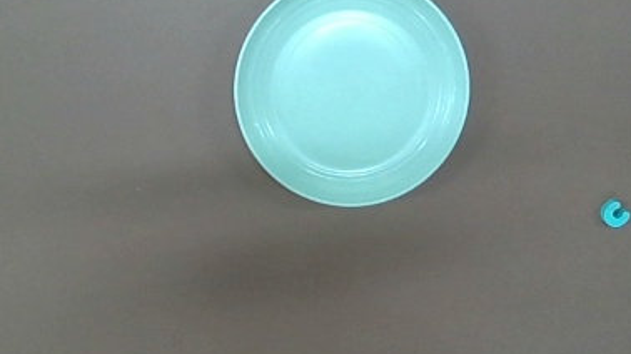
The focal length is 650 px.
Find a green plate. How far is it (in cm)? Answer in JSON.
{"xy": [351, 91], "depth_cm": 56.2}
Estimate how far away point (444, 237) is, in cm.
59.7
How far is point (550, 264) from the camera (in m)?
0.605
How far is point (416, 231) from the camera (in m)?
0.595
